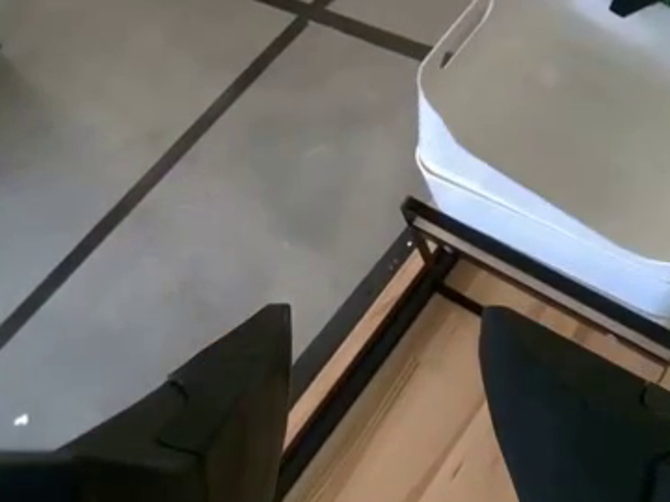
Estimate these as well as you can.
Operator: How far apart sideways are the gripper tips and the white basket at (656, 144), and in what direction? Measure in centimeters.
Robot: 19.0 cm right
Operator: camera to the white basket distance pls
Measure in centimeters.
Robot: approximately 38.6 cm
